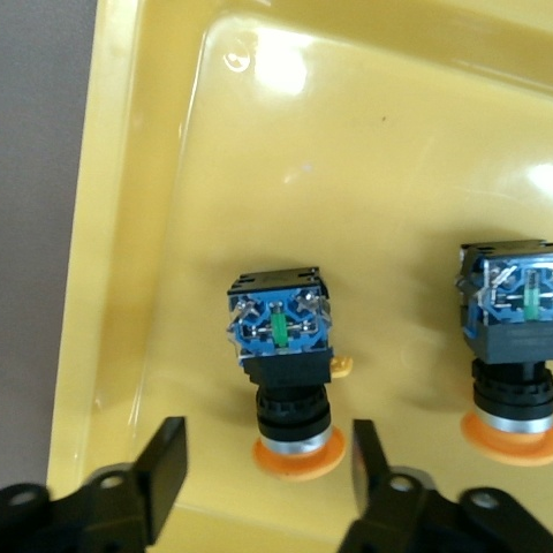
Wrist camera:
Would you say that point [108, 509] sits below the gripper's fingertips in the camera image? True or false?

true

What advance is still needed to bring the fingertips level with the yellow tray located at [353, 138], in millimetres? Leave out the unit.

19

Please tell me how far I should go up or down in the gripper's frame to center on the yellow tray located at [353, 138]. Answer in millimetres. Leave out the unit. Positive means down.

-111

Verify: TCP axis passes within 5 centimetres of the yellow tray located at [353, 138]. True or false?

false

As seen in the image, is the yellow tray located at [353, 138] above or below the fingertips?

above

